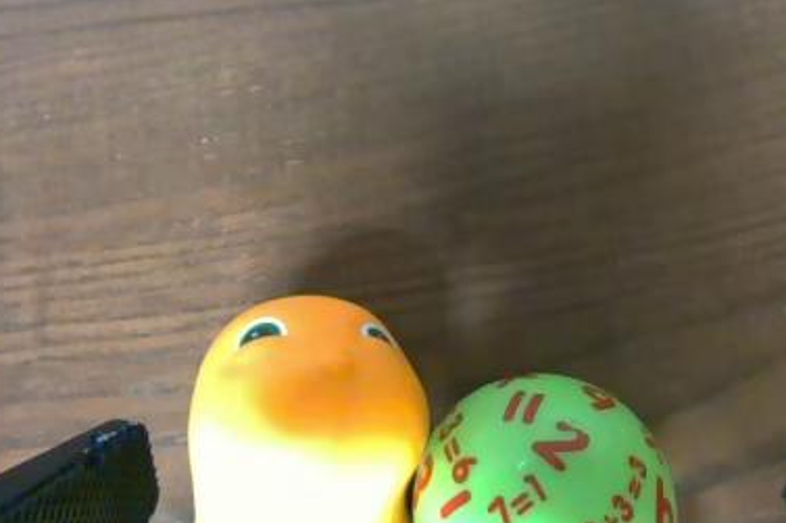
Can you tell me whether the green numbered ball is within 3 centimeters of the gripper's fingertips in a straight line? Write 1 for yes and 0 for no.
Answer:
0
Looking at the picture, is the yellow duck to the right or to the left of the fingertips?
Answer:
Left.
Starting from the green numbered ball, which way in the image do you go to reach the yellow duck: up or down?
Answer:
Up.
